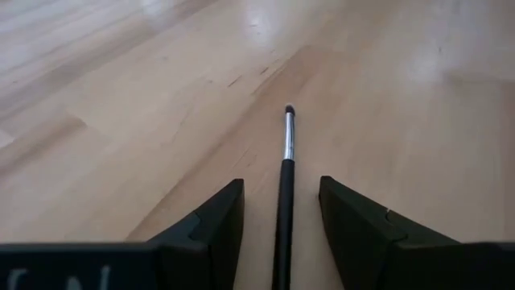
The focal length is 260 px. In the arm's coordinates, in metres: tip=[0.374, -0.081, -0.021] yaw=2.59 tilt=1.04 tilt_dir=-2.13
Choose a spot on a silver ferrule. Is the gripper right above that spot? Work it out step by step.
Silver ferrule: at (288, 119)
Spot straight below the gripper: (283, 192)
Gap right in the picture ≈ 0.005 m
Gap up in the picture ≈ 0.035 m
Picture right, in the arm's axes = (cos(yaw), sin(yaw)) = (cos(2.59), sin(2.59)) = (-0.852, 0.524)
Picture up, in the arm's axes = (-sin(yaw), cos(yaw)) = (-0.524, -0.852)
Move = gap right × picture right + gap up × picture up = 0.005 × (-0.852, 0.524) + 0.035 × (-0.524, -0.852) = (-0.023, -0.027) m
Goal = tip + move = (0.374, -0.081) + (-0.023, -0.027) = (0.351, -0.108) m
Distance to move = √((-0.023)² + (-0.027)²) = 0.035 m
Lined up (within 0.02 m)? 0.035 ≥ 0.02, so no
